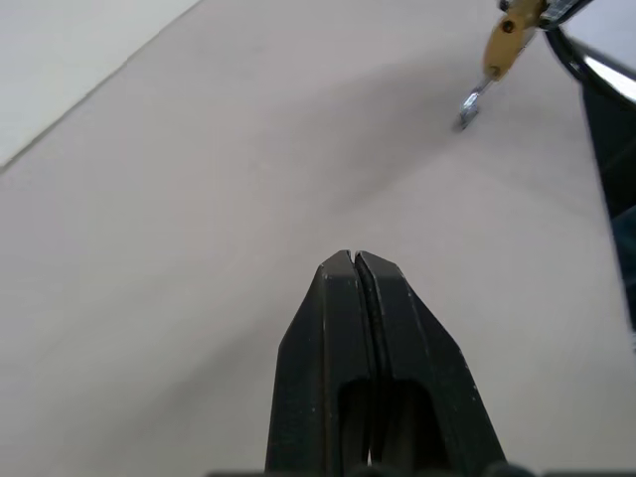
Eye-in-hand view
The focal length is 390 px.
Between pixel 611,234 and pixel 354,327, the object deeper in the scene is pixel 611,234.
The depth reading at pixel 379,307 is 7.0 centimeters.
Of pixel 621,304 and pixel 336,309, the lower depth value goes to pixel 336,309.
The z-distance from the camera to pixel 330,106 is 30.0 centimeters.
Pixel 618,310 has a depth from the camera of 24.9 centimeters.
